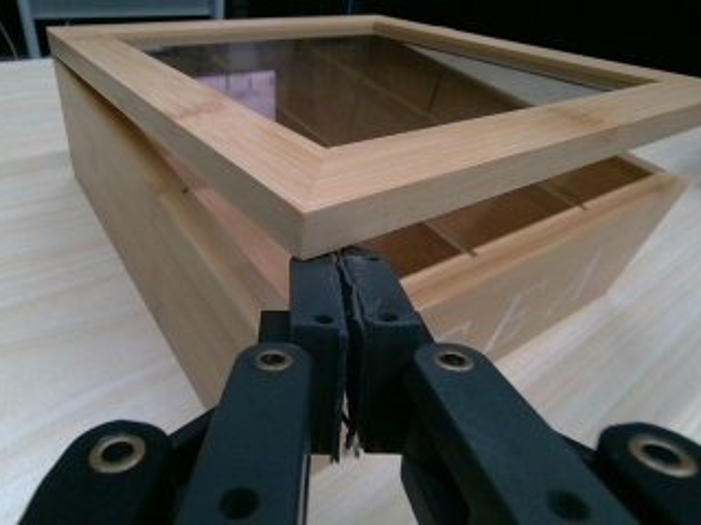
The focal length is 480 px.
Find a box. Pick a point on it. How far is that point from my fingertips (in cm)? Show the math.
Where the fingertips would meet: pixel (334, 294), depth ≈ 11.4 cm
Box: pixel (257, 178), depth ≈ 9.7 cm
Forward = object depth - fingertip depth = 9.7 - 11.4 = -1.7 cm
Right of the fingertips ≈ -1.7 cm
Down from the fingertips ≈ -2.5 cm
Distance = sqrt(forward^2 + right^2 + down^2) = sqrt((-1.7)^2 + (-1.7)^2 + (-2.5)^2) = 3.5 cm
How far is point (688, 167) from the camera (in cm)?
43.5
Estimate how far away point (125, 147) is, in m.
0.190
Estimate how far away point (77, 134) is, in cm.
25.4
